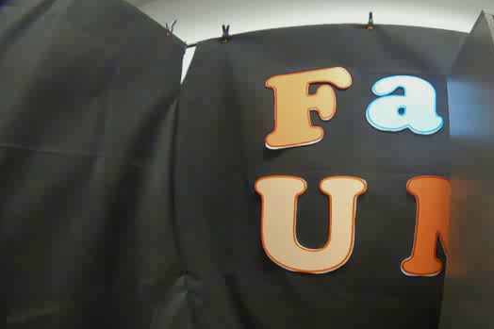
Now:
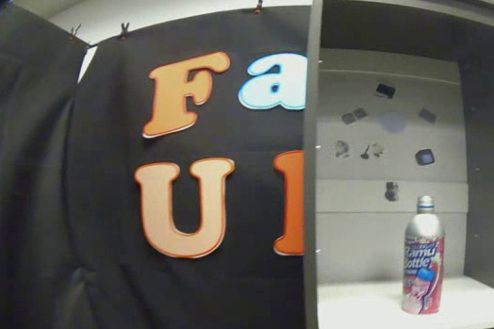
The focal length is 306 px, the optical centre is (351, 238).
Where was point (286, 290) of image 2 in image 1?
[416, 310]
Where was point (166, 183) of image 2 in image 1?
[291, 197]
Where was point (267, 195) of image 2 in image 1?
[397, 217]
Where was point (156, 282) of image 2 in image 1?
[267, 295]
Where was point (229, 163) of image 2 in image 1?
[362, 182]
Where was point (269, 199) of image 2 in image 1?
[399, 220]
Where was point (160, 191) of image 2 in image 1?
[284, 205]
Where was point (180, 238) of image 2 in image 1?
[303, 253]
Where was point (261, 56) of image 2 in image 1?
[384, 76]
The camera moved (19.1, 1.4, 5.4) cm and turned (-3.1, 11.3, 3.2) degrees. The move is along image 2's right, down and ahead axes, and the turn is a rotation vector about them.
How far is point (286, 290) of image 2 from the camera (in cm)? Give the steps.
In image 1: (416, 310)
Lens distortion: too large to triangulate
Depth by eye: about 84.4 cm
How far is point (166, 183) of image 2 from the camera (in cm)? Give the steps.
In image 1: (291, 197)
Lens distortion: too large to triangulate
Depth by eye: about 76.9 cm
